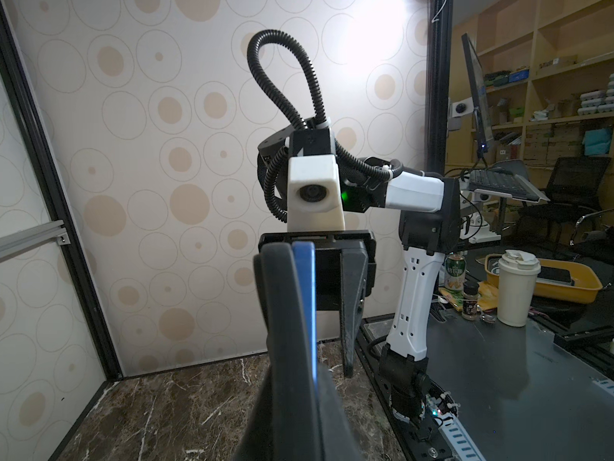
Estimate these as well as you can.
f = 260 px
What's the distance to the surface at column 18, row 129 from the camera position?
0.565m

Tell me how far into the scene the surface at column 109, row 45 sits, measured from the camera.
0.579m

Is the surface at column 13, row 40 or is the surface at column 521, row 305 the farther one from the camera?
the surface at column 521, row 305

Depth of the surface at column 295, row 320 from the viewer?
0.069m

distance from camera to the surface at column 517, row 281?
0.736m

From where this photo was taken, how far away is the surface at column 512, row 178?
0.825m

Tell me the distance between the surface at column 517, row 281 and the surface at column 295, row 320.
0.891m

How distant is the surface at column 109, row 45 from the surface at column 521, row 305?
1.237m

